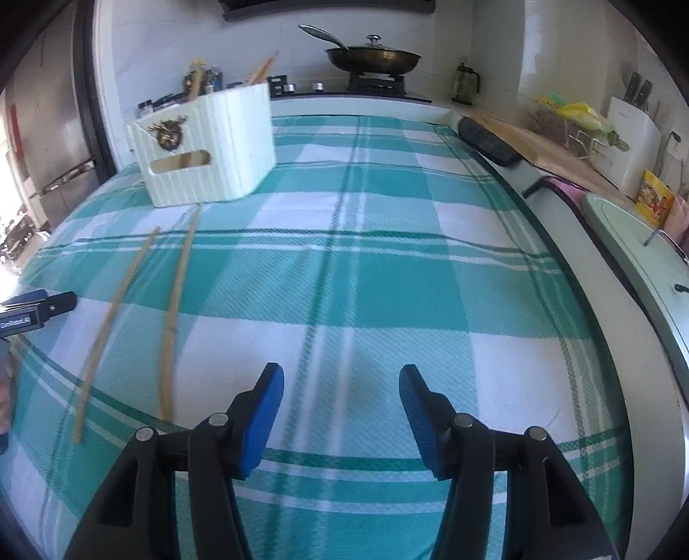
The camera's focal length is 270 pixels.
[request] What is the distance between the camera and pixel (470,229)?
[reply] It's about 22.6 cm away.
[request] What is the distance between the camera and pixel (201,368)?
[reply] It's about 13.7 cm away.
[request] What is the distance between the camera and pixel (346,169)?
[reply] It's about 31.3 cm away.
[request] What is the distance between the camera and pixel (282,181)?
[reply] It's about 29.3 cm away.
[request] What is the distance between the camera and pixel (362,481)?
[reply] It's about 10.0 cm away.
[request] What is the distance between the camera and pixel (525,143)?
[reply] It's about 23.5 cm away.
